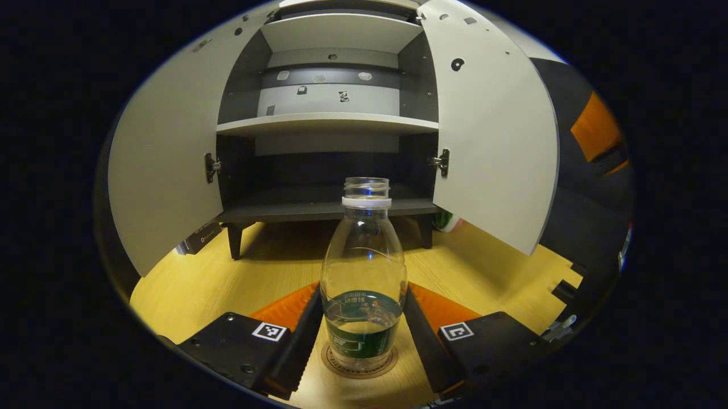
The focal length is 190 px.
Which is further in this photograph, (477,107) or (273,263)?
(273,263)

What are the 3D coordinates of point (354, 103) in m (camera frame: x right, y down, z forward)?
(-0.029, -0.403, 0.524)

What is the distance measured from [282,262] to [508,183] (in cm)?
44.2

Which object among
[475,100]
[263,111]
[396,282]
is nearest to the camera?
[396,282]

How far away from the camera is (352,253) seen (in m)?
0.101

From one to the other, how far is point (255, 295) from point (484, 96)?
0.543 metres

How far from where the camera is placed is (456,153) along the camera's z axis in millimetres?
295

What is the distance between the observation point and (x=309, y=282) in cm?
29.9

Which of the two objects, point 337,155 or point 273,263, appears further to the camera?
point 337,155

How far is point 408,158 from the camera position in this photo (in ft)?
1.669

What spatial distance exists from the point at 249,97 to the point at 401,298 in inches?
24.61

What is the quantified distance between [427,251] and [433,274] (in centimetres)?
8.7

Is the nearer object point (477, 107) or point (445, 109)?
point (477, 107)

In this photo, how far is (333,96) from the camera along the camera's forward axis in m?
0.500

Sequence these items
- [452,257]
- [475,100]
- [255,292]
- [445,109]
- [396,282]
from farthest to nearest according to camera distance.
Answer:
[452,257] → [445,109] → [255,292] → [475,100] → [396,282]

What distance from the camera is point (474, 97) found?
0.690 feet

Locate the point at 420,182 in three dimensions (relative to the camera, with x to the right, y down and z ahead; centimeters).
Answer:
(15.2, -7.5, 45.5)

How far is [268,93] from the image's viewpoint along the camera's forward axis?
0.439 metres

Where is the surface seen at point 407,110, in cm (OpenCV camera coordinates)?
(14.6, -35.9, 49.9)

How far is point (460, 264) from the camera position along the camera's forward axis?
350mm

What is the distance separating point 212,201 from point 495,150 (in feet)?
1.583

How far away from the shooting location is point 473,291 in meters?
0.265

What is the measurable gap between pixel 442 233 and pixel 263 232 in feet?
1.712
